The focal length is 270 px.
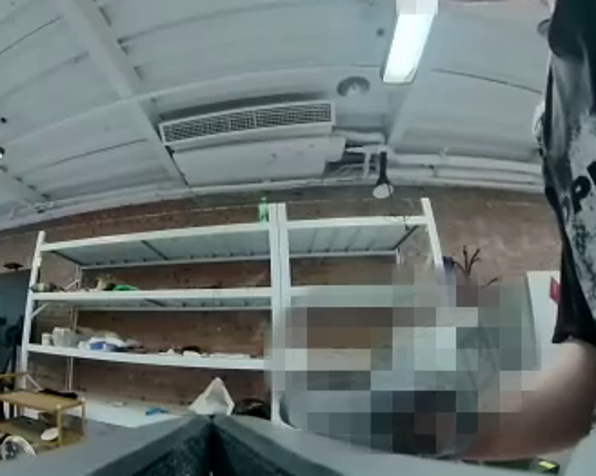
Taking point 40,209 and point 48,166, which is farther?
point 40,209

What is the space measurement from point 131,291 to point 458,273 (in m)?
2.329

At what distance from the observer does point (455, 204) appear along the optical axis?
8.900 feet

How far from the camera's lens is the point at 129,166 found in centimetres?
250.6

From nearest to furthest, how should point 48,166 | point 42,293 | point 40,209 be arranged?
point 42,293
point 48,166
point 40,209

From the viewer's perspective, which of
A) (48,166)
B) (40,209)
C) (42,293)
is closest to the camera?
(42,293)

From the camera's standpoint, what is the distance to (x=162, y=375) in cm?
194.0

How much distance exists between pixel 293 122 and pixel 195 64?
2.596 feet

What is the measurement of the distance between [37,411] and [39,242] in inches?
58.00

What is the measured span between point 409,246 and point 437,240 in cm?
72.4

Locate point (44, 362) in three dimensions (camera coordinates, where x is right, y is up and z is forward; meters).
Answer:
(-2.466, -1.207, 1.777)

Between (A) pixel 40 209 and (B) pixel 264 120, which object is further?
(A) pixel 40 209

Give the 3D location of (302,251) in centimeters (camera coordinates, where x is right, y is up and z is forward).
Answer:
(4.0, -11.0, 231.3)

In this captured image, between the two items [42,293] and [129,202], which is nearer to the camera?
[42,293]

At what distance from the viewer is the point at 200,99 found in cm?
198.3

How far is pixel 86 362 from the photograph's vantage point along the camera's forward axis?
6.134 ft

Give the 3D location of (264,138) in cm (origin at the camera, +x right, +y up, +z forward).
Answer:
(-23.4, 77.4, 213.3)

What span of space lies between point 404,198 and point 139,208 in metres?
2.608

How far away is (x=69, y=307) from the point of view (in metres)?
2.014

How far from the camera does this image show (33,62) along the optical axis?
1.209 m

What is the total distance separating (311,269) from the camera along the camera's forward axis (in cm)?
233.7

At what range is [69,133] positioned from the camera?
1893 mm

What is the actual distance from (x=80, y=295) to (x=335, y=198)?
2298 mm
